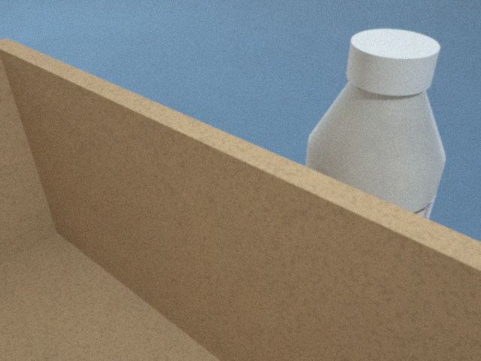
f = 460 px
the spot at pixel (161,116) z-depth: 163 millimetres
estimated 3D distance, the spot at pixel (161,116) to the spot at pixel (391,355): 106 millimetres
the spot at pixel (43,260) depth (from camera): 268 millimetres
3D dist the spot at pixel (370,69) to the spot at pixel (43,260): 210 millimetres
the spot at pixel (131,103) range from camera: 171 millimetres
